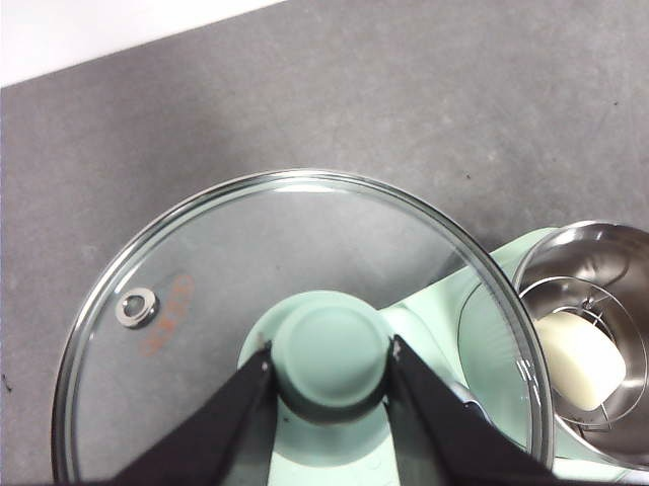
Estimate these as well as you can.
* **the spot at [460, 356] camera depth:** 0.360 metres
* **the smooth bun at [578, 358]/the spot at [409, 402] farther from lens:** the smooth bun at [578, 358]
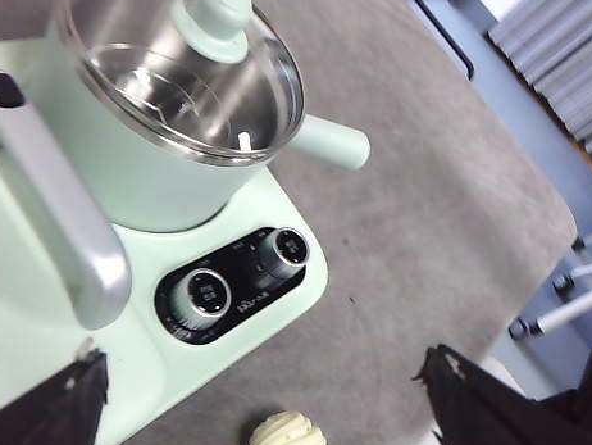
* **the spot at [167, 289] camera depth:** 0.351 metres
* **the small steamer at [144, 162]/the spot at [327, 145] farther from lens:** the spot at [327, 145]
